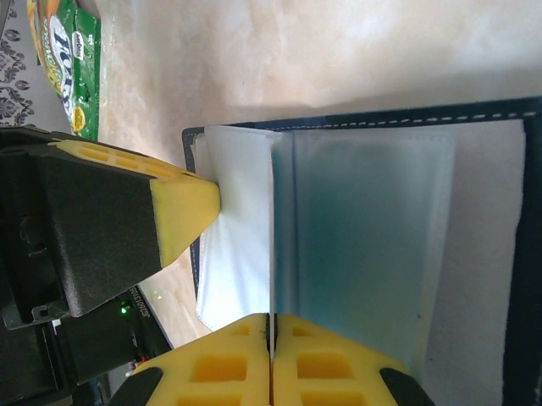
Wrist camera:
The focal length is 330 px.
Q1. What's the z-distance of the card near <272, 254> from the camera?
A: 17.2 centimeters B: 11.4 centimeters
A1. B

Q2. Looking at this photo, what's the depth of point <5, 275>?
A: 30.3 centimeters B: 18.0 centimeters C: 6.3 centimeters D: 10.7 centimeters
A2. D

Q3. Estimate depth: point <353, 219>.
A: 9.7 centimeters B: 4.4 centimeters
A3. A

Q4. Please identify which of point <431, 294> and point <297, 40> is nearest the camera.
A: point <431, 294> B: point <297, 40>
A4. A

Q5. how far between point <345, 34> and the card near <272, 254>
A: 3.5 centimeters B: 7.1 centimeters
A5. B

